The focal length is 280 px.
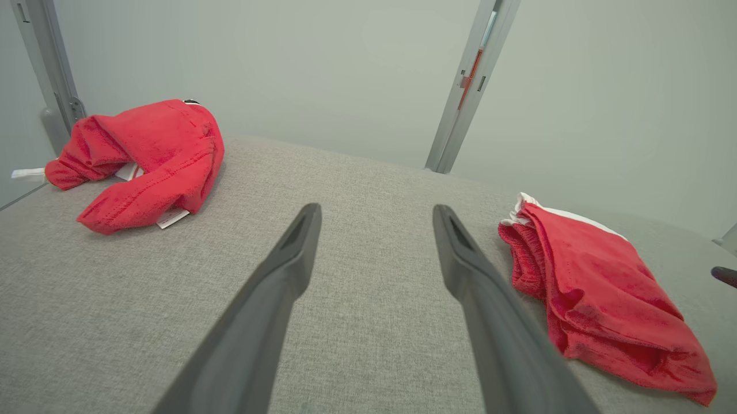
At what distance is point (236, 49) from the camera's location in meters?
0.651

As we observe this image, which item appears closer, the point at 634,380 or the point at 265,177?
the point at 634,380

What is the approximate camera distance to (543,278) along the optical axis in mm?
240

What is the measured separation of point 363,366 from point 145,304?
0.156 m

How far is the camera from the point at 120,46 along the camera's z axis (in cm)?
65.6

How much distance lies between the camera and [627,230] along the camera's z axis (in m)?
0.429

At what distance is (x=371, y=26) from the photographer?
0.612 meters

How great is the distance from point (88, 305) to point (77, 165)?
0.184m

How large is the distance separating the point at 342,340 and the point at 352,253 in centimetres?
8.2

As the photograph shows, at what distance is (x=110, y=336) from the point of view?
16.9 centimetres

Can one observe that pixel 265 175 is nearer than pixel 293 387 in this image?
No

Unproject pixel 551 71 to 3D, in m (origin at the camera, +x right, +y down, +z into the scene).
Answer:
(0.426, -0.295, 0.637)

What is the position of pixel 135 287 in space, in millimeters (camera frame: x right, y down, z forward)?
(-169, 65, 197)

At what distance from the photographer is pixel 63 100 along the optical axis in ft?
2.311

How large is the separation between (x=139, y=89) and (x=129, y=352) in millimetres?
804

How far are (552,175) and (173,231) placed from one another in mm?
873

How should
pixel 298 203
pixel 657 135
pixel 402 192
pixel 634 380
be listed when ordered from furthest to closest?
pixel 657 135, pixel 402 192, pixel 298 203, pixel 634 380

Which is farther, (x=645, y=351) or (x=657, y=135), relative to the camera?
(x=657, y=135)

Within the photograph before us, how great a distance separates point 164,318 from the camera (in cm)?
18.5

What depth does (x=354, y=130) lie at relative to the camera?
739 millimetres

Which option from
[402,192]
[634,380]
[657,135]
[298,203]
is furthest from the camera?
[657,135]

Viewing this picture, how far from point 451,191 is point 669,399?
0.958 ft

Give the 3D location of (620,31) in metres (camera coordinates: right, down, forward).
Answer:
(0.554, -0.366, 0.586)
